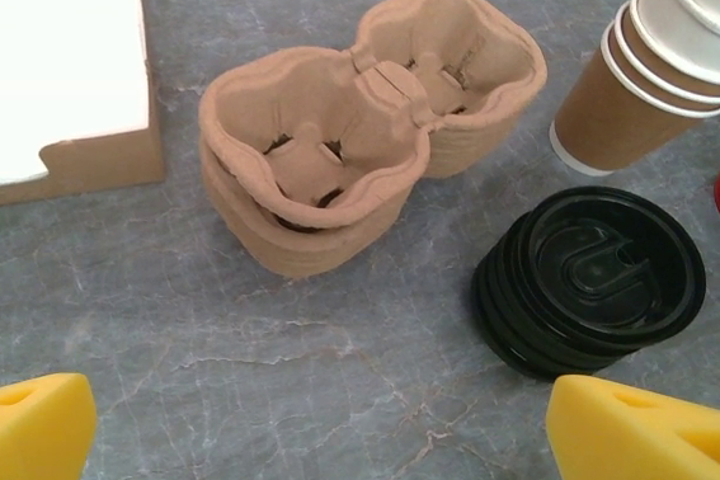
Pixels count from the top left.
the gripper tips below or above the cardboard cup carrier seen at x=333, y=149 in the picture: Below.
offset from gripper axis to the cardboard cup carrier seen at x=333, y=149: Right 7 millimetres and down 22 millimetres.
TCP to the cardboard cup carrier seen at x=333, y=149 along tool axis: 210 millimetres.
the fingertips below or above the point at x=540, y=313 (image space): Below.
